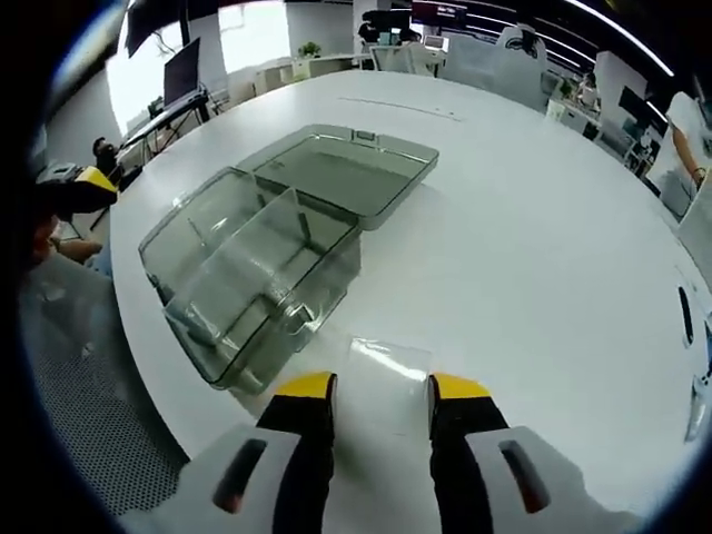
Question: Any idea how far the white counter at <534, 244> is from the surface at <507, 356>?
Answer: 11.5 centimeters

Question: The surface at <464, 327> and the surface at <408, 273>: distance?
Answer: 5.4 centimeters

Question: what depth is the surface at <507, 356> at
Answer: 12.5 centimeters

Question: Which is nearer to us in this shot, the surface at <408, 273> or the surface at <293, 326>?
Answer: the surface at <293, 326>

Question: Quick one: depth of the white counter at <534, 244>?
Answer: 18.0 centimeters

Question: Is the surface at <464, 327> or is the surface at <443, 195> the farther one from the camera?
Answer: the surface at <443, 195>

Question: Need depth of the surface at <530, 139> from the camera.
Answer: 35.2 centimeters

Question: From the camera, how far is the surface at <544, 324>?
Answer: 13.6 centimeters

